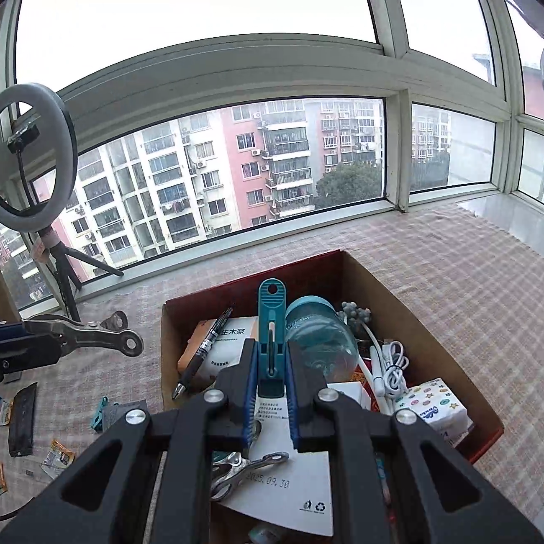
Query: What's the physical length of the blue plastic clip at (270, 291)?
Result: 6 cm
Query: How much jaw opening does the blue plastic clip at (270, 291) require?
Result: 1 cm
Query: How far back from the lens is the blue plastic clip at (270, 291)?
Result: 13 cm
